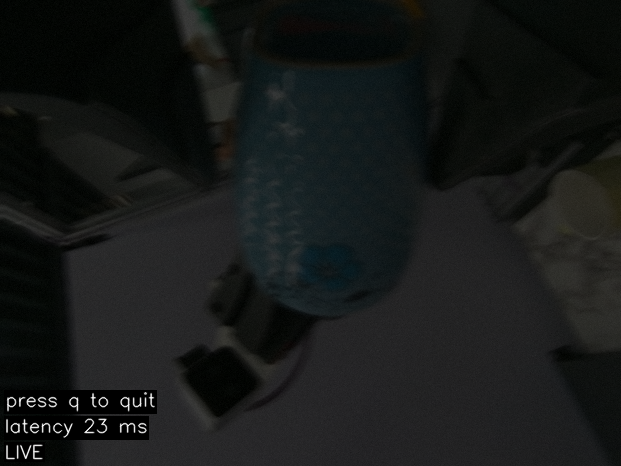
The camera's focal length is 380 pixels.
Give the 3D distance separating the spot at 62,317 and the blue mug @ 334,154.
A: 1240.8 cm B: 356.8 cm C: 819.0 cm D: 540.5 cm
B
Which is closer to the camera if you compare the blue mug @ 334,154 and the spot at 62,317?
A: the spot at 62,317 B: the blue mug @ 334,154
B
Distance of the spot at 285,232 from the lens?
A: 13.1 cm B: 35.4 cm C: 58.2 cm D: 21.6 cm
A
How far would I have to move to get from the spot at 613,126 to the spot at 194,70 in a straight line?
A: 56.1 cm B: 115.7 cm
A
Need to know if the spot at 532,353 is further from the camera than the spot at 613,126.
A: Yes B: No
A
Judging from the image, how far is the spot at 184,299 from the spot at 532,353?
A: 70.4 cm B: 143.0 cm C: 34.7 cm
A
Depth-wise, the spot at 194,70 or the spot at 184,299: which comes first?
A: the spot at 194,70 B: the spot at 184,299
A
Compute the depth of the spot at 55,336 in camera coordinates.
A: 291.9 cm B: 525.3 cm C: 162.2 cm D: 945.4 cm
A
